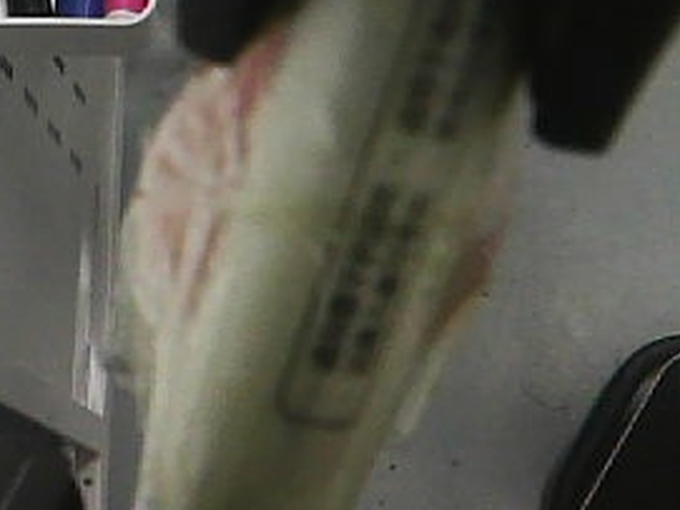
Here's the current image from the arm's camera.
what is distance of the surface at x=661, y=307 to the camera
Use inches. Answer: ~42.5 in
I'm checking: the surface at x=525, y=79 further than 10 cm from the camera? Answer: no
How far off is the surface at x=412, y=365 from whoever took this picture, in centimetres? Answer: ~7.6 cm
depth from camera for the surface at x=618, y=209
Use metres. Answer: ~1.107 m
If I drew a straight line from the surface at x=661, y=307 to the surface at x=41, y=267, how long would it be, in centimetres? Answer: ~66.4 cm
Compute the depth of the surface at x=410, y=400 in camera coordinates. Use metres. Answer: ~0.079 m
